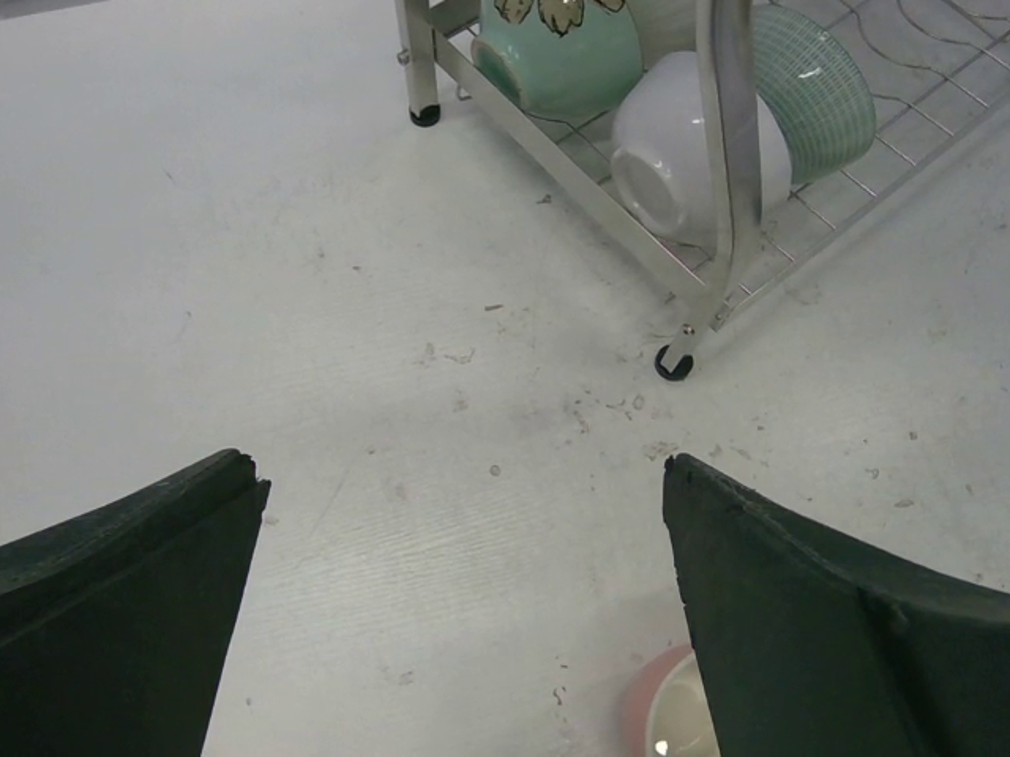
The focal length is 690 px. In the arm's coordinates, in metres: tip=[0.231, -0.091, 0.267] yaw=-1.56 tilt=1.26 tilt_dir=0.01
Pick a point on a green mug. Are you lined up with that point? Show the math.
Green mug: pixel (556, 51)
Where the gripper would land if it went straight down: (471, 584)
Gap right in the image ~ 0.045 m
Gap up in the image ~ 0.280 m
Image right, in the arm's axes = (cos(yaw), sin(yaw)) = (cos(-1.56), sin(-1.56)) = (0.011, -1.000)
Image up, in the arm's axes = (-sin(yaw), cos(yaw)) = (1.000, 0.011)
Move = gap right * image right + gap up * image up = 0.045 * (0.011, -1.000) + 0.280 * (1.000, 0.011) = (0.280, -0.042) m
New position = tip + move = (0.231, -0.091) + (0.280, -0.042) = (0.511, -0.133) m
Length of the move = sqrt(0.280**2 + (-0.042)**2) = 0.283 m
Lined up (within 0.02 m)? 0.283 >= 0.02, so no
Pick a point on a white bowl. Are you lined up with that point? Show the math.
White bowl: pixel (658, 161)
Where the gripper would land if it went straight down: (471, 584)
Gap right in the image ~ 0.097 m
Gap up in the image ~ 0.205 m
Image right, in the arm's axes = (cos(yaw), sin(yaw)) = (cos(-1.56), sin(-1.56)) = (0.011, -1.000)
Image up, in the arm's axes = (-sin(yaw), cos(yaw)) = (1.000, 0.011)
Move = gap right * image right + gap up * image up = 0.097 * (0.011, -1.000) + 0.205 * (1.000, 0.011) = (0.206, -0.095) m
New position = tip + move = (0.231, -0.091) + (0.206, -0.095) = (0.437, -0.186) m
Length of the move = sqrt(0.206**2 + (-0.095)**2) = 0.227 m
Lined up (within 0.02 m)? 0.227 >= 0.02, so no
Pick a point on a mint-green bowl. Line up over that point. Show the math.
Mint-green bowl: pixel (807, 74)
Where the gripper would land if it went straight down: (471, 584)
Gap right in the image ~ 0.177 m
Gap up in the image ~ 0.250 m
Image right, in the arm's axes = (cos(yaw), sin(yaw)) = (cos(-1.56), sin(-1.56)) = (0.011, -1.000)
Image up, in the arm's axes = (-sin(yaw), cos(yaw)) = (1.000, 0.011)
Move = gap right * image right + gap up * image up = 0.177 * (0.011, -1.000) + 0.250 * (1.000, 0.011) = (0.252, -0.174) m
New position = tip + move = (0.231, -0.091) + (0.252, -0.174) = (0.483, -0.265) m
Length of the move = sqrt(0.252**2 + (-0.174)**2) = 0.306 m
Lined up before the move (within 0.02 m)? 0.306 >= 0.02, so no
